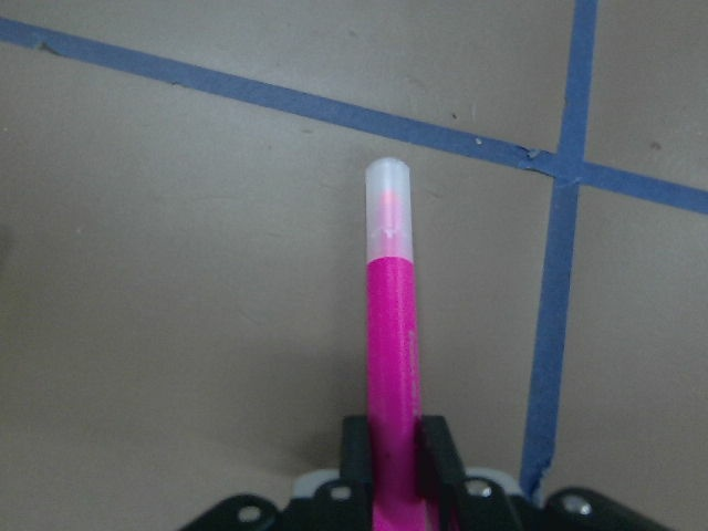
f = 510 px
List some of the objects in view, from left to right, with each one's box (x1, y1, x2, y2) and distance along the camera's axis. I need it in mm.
- blue tape: [0, 18, 527, 168]; 193 mm
- blue tape: [520, 0, 597, 501]; 166 mm
- blue tape: [579, 163, 708, 215]; 193 mm

